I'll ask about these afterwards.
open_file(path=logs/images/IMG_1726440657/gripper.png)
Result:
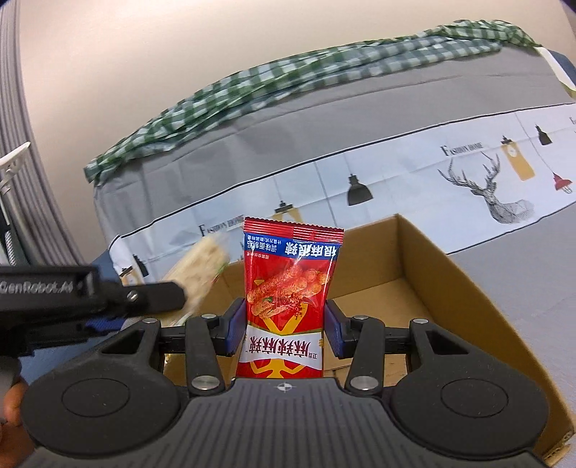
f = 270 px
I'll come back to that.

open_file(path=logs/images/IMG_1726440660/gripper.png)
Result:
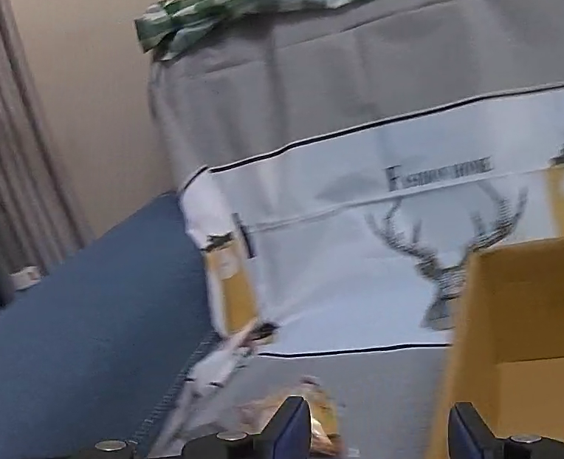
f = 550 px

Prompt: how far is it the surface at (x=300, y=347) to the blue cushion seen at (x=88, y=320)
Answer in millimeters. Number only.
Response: 229

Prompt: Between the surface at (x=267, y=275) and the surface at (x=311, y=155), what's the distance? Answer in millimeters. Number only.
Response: 160

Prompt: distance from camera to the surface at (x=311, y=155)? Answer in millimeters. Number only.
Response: 674

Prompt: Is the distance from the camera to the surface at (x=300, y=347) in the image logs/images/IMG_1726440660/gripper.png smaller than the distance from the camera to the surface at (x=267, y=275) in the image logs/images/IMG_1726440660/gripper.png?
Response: Yes.

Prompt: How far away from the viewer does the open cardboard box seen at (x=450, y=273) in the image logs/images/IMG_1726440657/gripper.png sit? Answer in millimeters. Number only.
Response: 220

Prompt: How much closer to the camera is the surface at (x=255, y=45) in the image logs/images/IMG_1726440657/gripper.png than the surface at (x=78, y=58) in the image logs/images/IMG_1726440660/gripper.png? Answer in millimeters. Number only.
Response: 337

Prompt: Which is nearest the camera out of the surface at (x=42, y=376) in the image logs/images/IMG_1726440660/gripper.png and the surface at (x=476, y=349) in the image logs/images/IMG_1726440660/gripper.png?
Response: surface at (x=476, y=349) in the image logs/images/IMG_1726440660/gripper.png

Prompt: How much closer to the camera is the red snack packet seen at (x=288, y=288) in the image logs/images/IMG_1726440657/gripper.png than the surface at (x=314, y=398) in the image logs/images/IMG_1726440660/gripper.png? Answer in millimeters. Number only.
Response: 291

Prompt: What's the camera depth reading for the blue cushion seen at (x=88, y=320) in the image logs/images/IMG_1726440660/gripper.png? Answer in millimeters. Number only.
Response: 483

